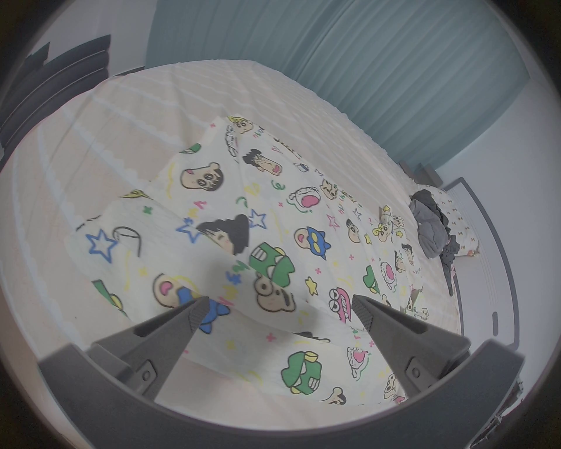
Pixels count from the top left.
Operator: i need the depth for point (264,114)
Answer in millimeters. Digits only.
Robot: 314
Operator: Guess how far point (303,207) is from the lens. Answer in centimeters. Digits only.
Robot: 21.7
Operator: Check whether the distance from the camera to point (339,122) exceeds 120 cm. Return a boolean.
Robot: False
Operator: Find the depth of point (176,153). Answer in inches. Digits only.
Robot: 5.9
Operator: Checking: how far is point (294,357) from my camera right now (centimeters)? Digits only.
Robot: 11.1
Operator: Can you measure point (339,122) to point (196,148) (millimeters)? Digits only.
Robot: 752
